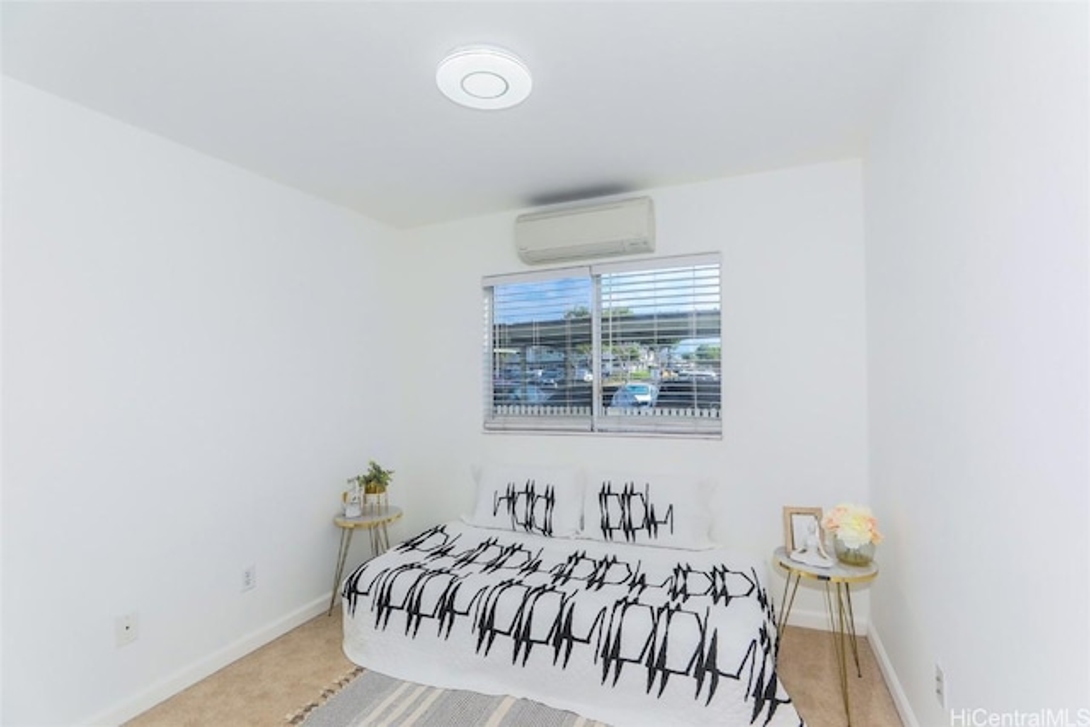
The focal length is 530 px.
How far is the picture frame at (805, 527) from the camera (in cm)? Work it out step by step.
Opposite edges: (789, 505), (789, 554)
True size ≈ 24.0 cm
Size in pixels = 554 - 505 = 49 px
Distance = focal length * true size / size in pixels = 530 * 24.0 / 49 = 259.6 cm
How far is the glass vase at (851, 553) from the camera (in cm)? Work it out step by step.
Opposite edges: (832, 547), (875, 553)
True size ≈ 18.8 cm
Size in pixels = sqrt((875 - 832)^2 + (553 - 547)^2) = 43 px
Distance = focal length * true size / size in pixels = 530 * 18.8 / 43 = 231.7 cm
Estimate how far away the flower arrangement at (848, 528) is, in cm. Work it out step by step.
Opposite edges: (822, 525), (878, 525)
True size ≈ 24.0 cm
Size in pixels = 878 - 822 = 56 px
Distance = focal length * true size / size in pixels = 530 * 24.0 / 56 = 227.1 cm
